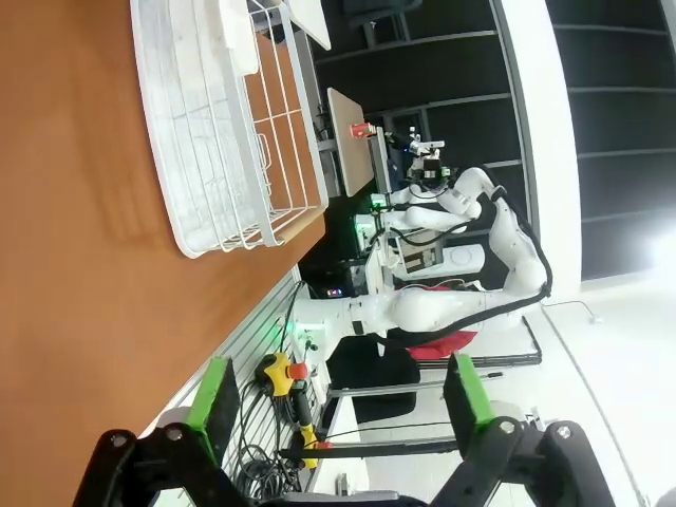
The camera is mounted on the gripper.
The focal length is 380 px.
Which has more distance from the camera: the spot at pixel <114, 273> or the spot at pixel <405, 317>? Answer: Probably the spot at pixel <405, 317>.
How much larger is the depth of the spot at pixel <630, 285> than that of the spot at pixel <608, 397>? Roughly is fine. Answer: 1.4 m.
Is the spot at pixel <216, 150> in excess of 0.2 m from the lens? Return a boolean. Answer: true
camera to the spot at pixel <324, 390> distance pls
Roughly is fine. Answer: The camera is 1.2 m from the spot at pixel <324, 390>.
